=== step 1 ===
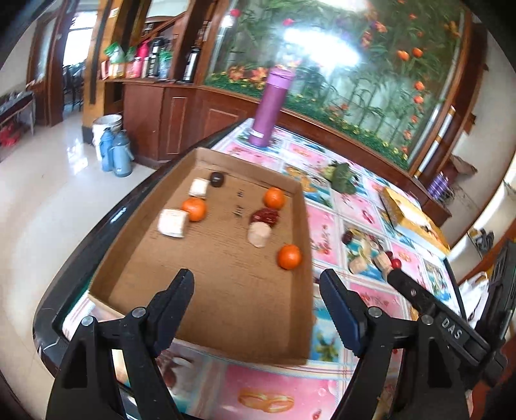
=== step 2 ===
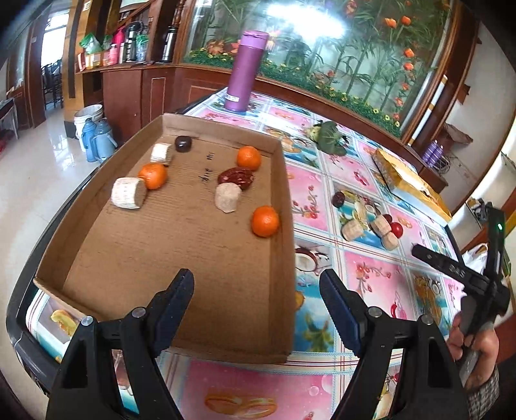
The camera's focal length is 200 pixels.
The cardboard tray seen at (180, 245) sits 17.4 centimeters from the camera.
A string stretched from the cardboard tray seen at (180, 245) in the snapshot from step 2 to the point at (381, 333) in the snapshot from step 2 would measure 16.9 centimeters.
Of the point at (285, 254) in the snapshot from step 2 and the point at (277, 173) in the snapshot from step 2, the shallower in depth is the point at (285, 254) in the snapshot from step 2.
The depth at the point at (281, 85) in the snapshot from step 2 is 105.8 centimeters.
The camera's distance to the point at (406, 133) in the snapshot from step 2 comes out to 112.6 centimeters.
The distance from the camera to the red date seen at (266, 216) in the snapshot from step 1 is 27.5 centimeters.
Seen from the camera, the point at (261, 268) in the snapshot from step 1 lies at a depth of 23.7 centimeters.
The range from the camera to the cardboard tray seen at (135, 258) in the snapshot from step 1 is 19.1 centimeters.
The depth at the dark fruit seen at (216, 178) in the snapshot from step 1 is 31.4 centimeters.
